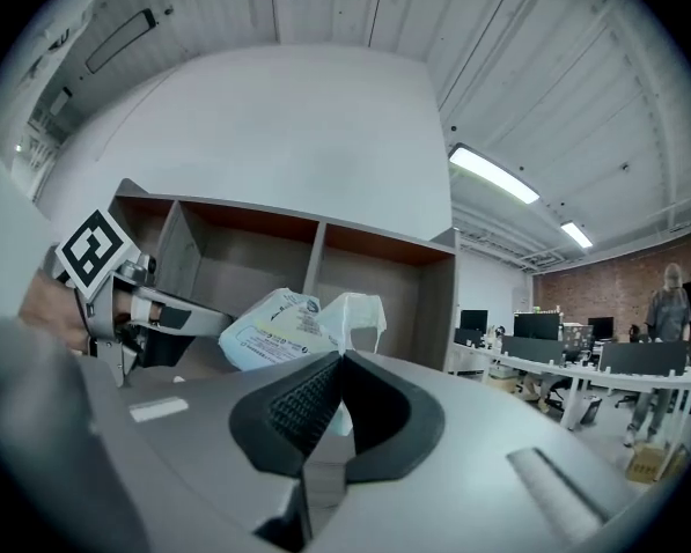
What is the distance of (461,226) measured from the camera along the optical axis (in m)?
2.784

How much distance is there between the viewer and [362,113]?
0.487m

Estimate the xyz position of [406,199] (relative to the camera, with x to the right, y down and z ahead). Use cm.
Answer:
(17.2, -21.5, 44.8)

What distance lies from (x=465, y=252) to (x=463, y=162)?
9.334 ft

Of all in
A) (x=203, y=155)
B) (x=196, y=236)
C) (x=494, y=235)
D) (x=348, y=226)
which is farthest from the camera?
(x=494, y=235)

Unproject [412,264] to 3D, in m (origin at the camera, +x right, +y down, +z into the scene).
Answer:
(0.160, -0.028, 0.399)

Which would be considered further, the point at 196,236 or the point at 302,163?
the point at 302,163

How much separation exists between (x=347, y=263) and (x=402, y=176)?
0.318 meters

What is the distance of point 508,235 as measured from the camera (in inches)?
94.50

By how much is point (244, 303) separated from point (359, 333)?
26.6 cm

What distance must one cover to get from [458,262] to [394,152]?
41.5 centimetres

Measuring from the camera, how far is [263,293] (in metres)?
0.371

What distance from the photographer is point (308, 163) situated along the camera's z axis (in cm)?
42.9

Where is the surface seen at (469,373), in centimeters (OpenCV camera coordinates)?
(276.9, 221.1, 319.2)

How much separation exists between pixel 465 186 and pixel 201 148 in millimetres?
2636

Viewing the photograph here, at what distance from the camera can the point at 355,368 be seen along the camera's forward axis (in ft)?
0.309

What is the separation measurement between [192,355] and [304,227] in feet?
1.365

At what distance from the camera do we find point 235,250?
375 mm

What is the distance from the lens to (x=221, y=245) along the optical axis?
1.223ft

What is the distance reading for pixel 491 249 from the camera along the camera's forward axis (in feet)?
10.044

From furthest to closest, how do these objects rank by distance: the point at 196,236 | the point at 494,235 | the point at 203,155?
the point at 494,235
the point at 203,155
the point at 196,236

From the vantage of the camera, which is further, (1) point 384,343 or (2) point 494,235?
(2) point 494,235

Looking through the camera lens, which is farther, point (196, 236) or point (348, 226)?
point (196, 236)
